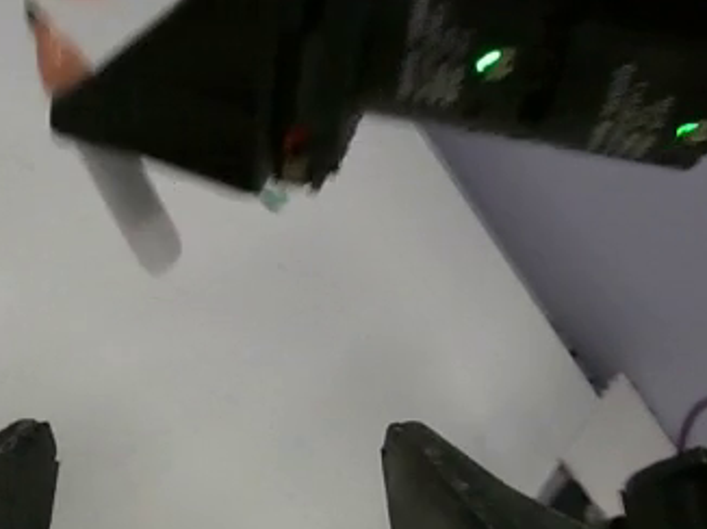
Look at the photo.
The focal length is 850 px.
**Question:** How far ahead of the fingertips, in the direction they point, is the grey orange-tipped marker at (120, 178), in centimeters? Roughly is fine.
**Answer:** Roughly 15 cm ahead of the tips.

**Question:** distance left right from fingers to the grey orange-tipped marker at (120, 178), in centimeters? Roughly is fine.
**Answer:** 4 cm to the left, roughly.

